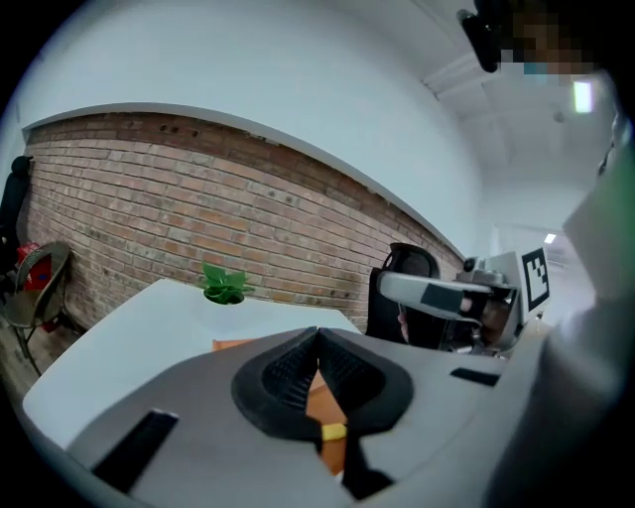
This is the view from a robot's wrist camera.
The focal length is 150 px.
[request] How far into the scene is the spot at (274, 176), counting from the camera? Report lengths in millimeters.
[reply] 652 millimeters.
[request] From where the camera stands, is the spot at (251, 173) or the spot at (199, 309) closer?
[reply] The spot at (199, 309).
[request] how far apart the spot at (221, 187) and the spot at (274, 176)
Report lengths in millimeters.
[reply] 248 millimeters.
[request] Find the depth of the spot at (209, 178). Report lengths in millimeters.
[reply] 547 millimeters.
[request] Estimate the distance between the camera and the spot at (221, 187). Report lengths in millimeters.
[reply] 575 millimeters.
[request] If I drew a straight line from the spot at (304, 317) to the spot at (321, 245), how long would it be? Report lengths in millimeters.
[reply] 390 millimeters.
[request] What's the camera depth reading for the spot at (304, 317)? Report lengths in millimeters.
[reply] 575 millimeters.
